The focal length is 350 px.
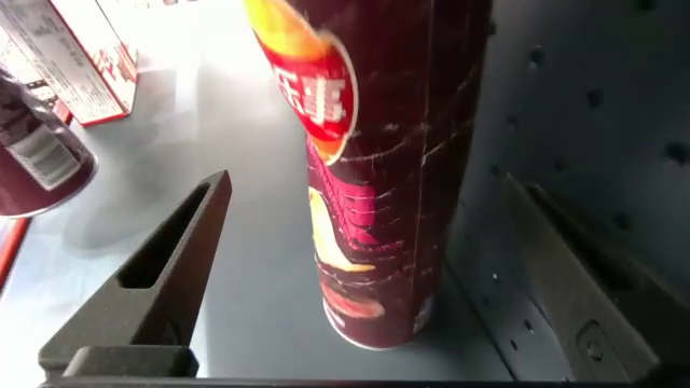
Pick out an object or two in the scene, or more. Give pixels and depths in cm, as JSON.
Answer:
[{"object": "standing can", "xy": [389, 162], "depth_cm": 9.5}]

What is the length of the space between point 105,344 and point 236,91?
1.164 feet

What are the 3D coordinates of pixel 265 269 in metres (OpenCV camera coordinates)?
(-0.054, 0.054, 0.246)

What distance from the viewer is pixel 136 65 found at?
0.421m

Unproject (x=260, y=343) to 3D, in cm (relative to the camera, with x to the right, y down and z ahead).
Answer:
(-5.0, 9.2, 21.4)

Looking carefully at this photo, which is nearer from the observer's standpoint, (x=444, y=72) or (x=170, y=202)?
(x=444, y=72)

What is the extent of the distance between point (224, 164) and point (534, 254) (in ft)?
0.880

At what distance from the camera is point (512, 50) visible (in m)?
0.110

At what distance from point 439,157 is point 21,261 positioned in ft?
1.037

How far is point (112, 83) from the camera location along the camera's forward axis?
0.340 metres

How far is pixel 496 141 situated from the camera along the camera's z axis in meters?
0.134

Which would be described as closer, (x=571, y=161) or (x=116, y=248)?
(x=571, y=161)

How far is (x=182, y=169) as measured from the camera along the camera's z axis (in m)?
0.309

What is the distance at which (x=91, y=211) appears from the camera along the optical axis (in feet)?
0.936

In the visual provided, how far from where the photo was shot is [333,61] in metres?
0.075

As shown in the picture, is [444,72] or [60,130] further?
[60,130]

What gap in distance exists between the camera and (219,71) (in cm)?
41.0

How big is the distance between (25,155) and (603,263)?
280mm
